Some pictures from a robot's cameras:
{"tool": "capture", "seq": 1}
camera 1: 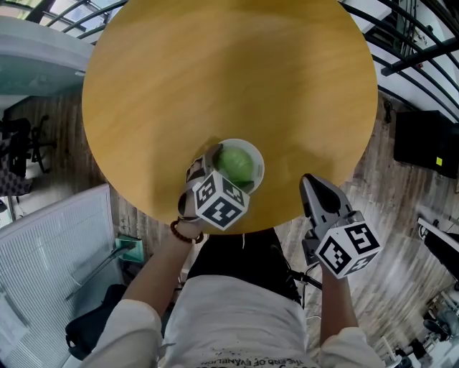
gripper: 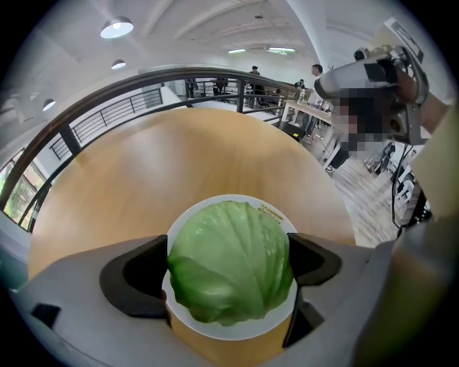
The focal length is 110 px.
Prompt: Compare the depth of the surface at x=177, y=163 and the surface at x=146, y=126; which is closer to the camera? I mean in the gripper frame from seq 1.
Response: surface at x=177, y=163

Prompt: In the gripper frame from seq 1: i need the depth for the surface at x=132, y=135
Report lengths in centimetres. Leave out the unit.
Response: 27.1

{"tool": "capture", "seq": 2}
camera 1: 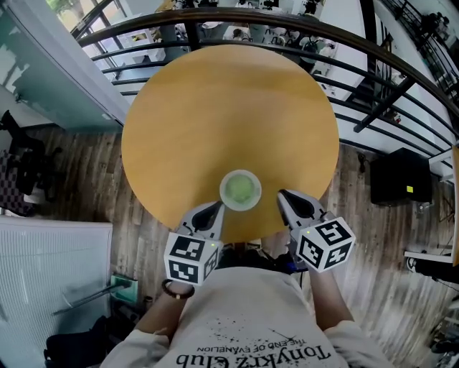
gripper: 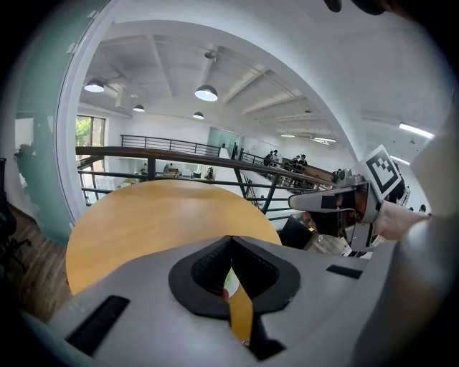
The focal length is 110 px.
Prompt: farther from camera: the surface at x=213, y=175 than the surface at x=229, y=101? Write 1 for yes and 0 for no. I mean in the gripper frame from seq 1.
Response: 0

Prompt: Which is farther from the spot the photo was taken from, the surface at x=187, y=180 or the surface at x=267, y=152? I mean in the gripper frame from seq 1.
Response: surface at x=267, y=152

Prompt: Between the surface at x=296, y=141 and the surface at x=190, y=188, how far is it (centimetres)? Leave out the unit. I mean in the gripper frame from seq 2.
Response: 806.5

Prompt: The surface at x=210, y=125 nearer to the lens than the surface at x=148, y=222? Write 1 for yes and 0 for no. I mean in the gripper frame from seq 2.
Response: 0

